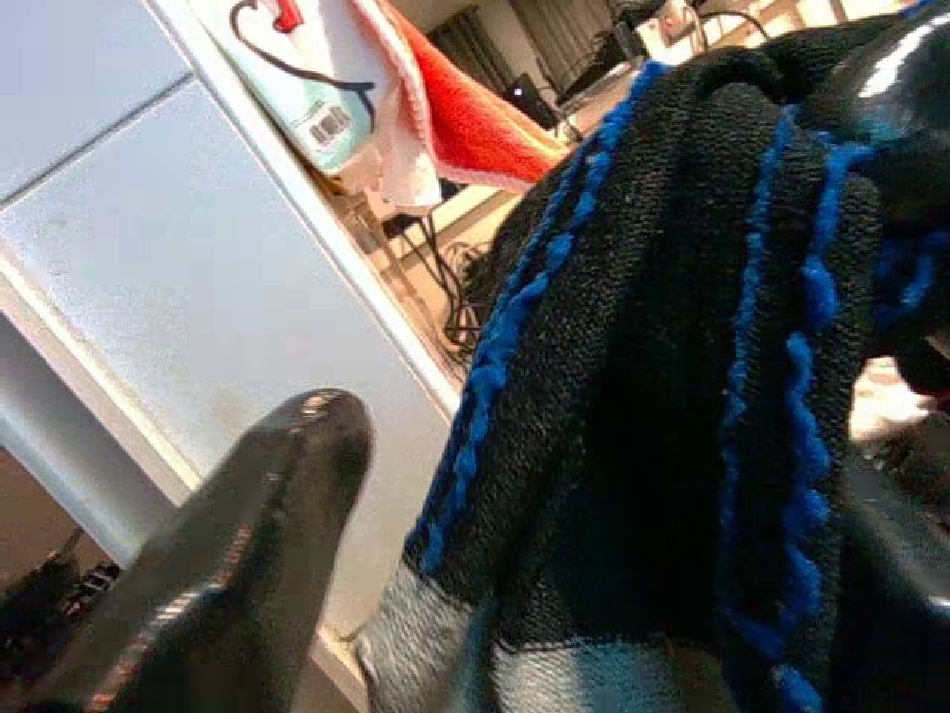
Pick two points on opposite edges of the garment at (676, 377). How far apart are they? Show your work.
Physical size ≈ 3.7 cm
Edges: (490, 317), (846, 432)
Size in the image = √((846 − 490)² + (432 − 317)²) = 374 px
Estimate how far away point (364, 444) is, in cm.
9.9
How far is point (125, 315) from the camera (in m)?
0.303
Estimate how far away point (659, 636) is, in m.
0.077
